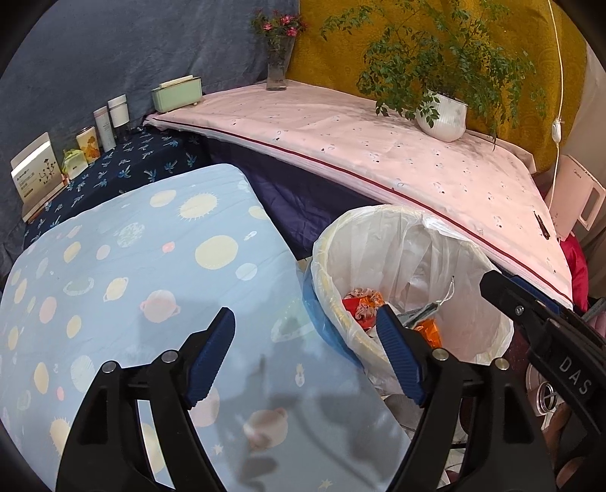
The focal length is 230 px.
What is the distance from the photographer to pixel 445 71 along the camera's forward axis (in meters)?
0.451

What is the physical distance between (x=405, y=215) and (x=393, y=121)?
46.0 centimetres

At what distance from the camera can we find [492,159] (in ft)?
1.706

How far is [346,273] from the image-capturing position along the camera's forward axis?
1.195 ft

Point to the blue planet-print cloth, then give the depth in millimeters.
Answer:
(133, 265), 243 millimeters

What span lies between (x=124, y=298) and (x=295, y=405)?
0.222 m

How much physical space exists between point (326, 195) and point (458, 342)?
0.472m

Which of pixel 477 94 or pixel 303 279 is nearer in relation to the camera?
pixel 303 279

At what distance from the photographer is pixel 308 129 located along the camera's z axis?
47.2cm

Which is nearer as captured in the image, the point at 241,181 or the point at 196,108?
the point at 241,181

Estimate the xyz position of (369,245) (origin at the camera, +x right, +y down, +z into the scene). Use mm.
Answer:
(101, -1, 350)

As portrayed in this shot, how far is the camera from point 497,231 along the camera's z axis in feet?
0.891

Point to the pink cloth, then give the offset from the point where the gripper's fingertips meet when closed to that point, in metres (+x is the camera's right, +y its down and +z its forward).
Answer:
(379, 151), offset (0.149, -0.220, 0.285)

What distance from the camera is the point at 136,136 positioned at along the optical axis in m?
0.702

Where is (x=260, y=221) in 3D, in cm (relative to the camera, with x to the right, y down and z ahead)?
(-5.9, -3.2, 30.7)

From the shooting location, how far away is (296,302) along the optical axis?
0.743ft

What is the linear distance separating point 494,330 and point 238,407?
0.282 m

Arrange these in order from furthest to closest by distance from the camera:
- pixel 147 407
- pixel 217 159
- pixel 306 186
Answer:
pixel 217 159 → pixel 306 186 → pixel 147 407

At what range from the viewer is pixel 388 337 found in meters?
0.096
